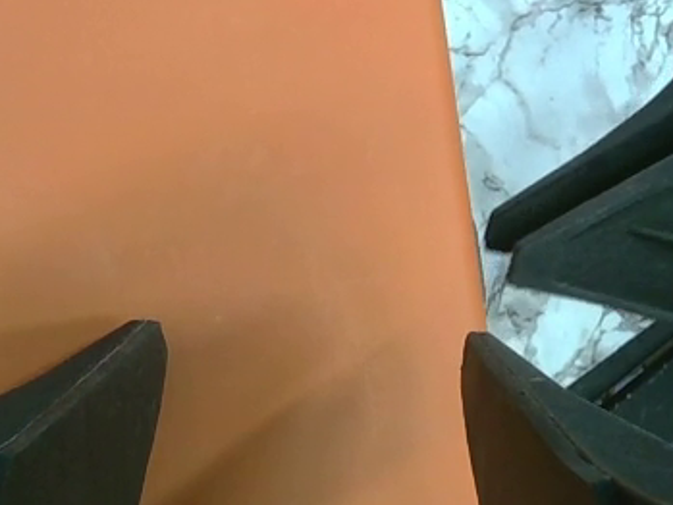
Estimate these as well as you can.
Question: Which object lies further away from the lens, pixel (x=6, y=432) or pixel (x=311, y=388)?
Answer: pixel (x=311, y=388)

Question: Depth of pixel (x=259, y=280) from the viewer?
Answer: 16.5 cm

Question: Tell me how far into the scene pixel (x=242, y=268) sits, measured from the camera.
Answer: 16.3 cm

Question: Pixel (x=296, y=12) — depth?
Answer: 17.1 cm

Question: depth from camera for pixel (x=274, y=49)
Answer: 16.9 cm

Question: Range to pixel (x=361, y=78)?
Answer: 18.0 cm

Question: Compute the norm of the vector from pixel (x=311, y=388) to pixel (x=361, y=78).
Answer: 7.4 cm

